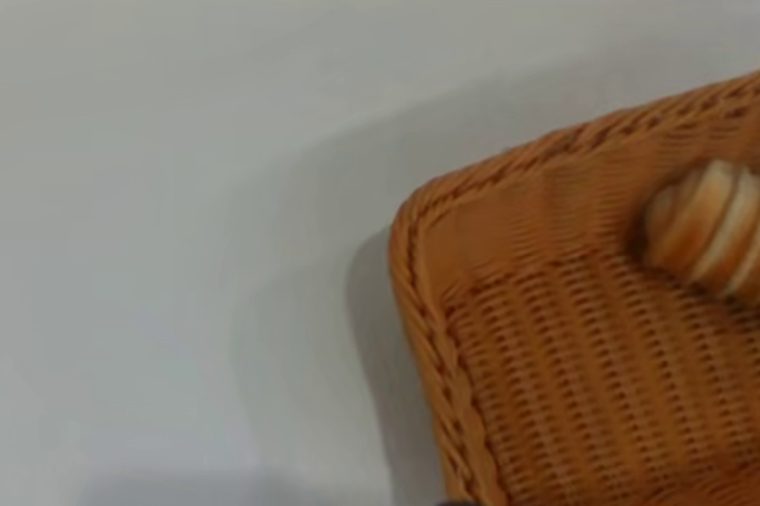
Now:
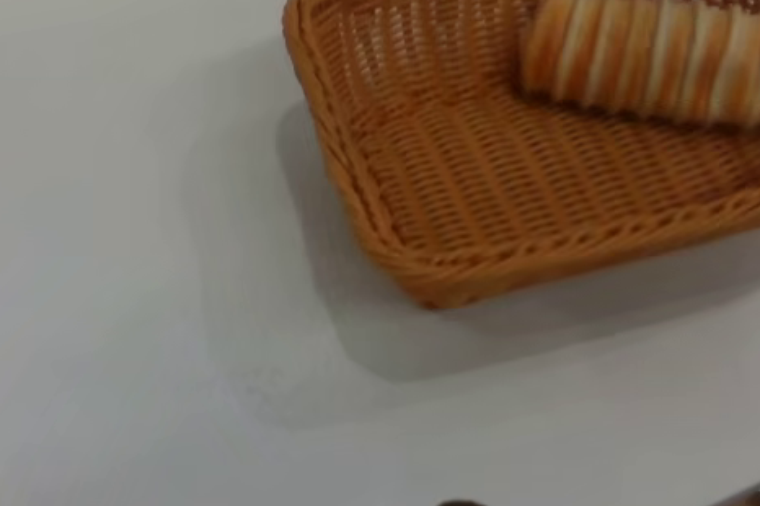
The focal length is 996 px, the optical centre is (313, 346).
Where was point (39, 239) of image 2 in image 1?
[78, 431]
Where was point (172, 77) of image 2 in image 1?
[220, 197]
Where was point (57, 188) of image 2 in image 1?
[93, 359]
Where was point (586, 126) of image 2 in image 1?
[708, 310]
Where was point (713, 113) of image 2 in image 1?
out of view
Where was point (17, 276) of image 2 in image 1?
[55, 482]
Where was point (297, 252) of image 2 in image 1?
[374, 453]
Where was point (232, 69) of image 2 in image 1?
[292, 187]
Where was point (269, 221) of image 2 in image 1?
[342, 410]
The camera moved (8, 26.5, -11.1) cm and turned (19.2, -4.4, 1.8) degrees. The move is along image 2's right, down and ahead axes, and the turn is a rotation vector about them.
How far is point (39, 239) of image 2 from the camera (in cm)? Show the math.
In image 1: (78, 431)
Lens distortion: small
Corrected for the turn = (78, 431) rotated by (-19.2, 4.4, -1.8) degrees = (149, 794)
Disparity in y = 794 - 239 = 555 px
Pixels from centre = 794 - 346 = 448 px
Depth = (focal length × move down - pixels from centre × move ahead) / disparity = (996 × 26.5 - 448 × (-11.1)) / 555 = (26394 - (-4972.8)) / 555 = 31366.8 / 555 = 56.5 cm
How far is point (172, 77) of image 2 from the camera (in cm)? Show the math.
In image 1: (220, 197)
Lens distortion: small
Corrected for the turn = (220, 197) rotated by (-19.2, 4.4, -1.8) degrees = (298, 536)
Disparity in y = 536 - 77 = 459 px
Pixels from centre = 536 - 346 = 190 px
Depth = (focal length × move down - pixels from centre × move ahead) / disparity = (996 × 26.5 - 190 × (-11.1)) / 459 = (26394 - (-2109)) / 459 = 28503 / 459 = 62.1 cm
